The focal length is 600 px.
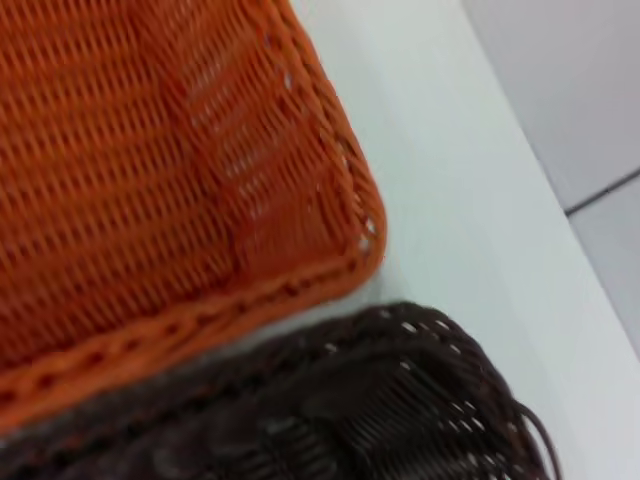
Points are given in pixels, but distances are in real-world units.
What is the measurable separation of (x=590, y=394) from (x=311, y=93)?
0.786 feet

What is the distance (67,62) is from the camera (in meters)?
0.310

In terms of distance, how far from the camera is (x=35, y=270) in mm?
272

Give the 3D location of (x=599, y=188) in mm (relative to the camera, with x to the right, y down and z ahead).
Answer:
(166, -32, 373)

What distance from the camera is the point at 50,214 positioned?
282mm

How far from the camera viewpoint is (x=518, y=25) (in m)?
0.388

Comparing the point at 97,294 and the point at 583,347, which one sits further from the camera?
the point at 583,347

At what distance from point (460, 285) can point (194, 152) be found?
0.545ft

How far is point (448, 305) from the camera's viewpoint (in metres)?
0.343

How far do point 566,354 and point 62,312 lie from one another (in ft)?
0.900

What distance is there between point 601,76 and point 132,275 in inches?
11.08

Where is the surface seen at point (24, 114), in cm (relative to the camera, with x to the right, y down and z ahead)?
(-14.6, -6.1, 29.5)

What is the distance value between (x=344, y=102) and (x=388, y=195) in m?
0.063

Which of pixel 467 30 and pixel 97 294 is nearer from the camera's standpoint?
pixel 97 294

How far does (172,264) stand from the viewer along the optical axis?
0.293 meters

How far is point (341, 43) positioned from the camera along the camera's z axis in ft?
1.245

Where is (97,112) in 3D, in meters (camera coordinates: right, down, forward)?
(-0.115, -0.065, 0.307)

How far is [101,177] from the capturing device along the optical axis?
0.972ft

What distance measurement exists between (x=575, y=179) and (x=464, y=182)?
72 millimetres

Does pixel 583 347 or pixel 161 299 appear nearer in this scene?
pixel 161 299

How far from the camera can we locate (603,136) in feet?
1.191
